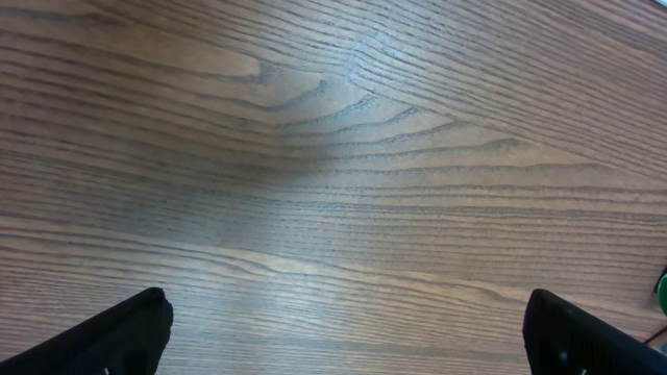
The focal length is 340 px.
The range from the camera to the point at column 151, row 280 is 22.4 cm.
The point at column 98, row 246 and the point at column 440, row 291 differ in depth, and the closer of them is the point at column 98, row 246.
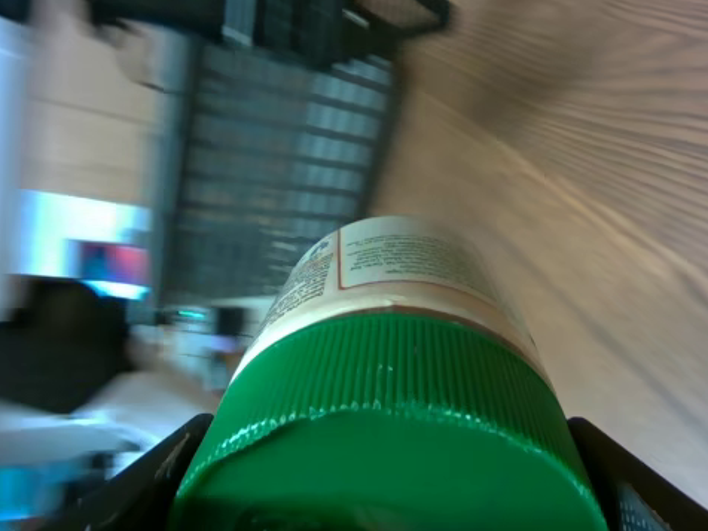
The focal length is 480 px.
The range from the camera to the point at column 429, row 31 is 29.3 cm.
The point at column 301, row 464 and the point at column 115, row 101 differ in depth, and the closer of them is the point at column 301, row 464.
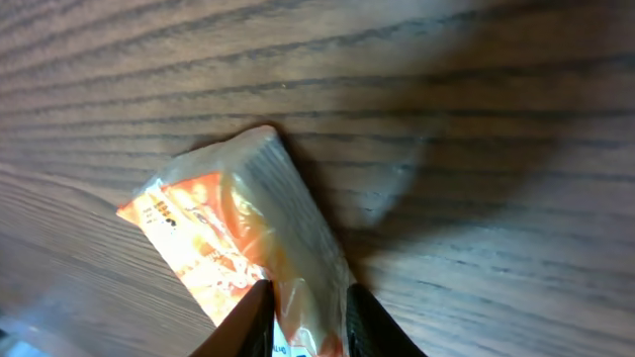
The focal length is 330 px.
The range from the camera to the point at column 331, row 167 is 9.0 cm.
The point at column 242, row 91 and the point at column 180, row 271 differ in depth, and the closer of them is the point at column 242, row 91.
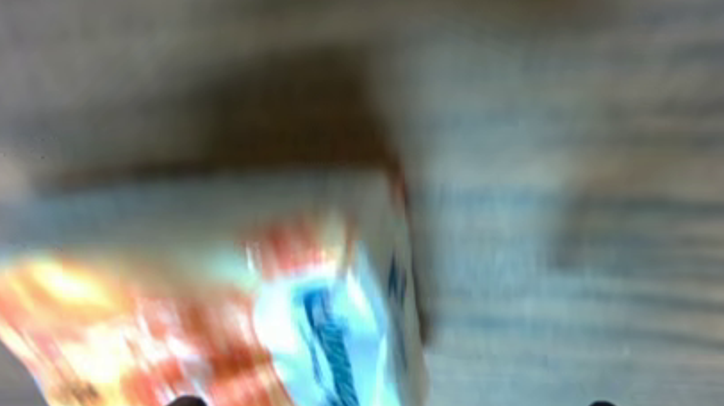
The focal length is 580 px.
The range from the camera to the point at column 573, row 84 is 8.6 cm.
